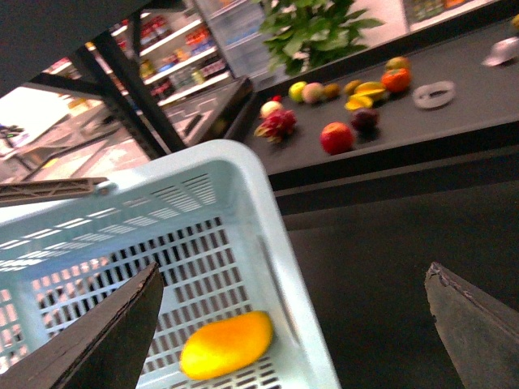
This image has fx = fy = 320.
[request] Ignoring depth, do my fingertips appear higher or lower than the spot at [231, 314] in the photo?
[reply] The fingertips are higher in the photo.
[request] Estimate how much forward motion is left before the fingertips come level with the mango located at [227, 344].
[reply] The mango located at [227, 344]: 6.7 inches.
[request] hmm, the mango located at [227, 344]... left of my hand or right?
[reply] I'd say left.
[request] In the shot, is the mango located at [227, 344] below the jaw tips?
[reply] Yes.
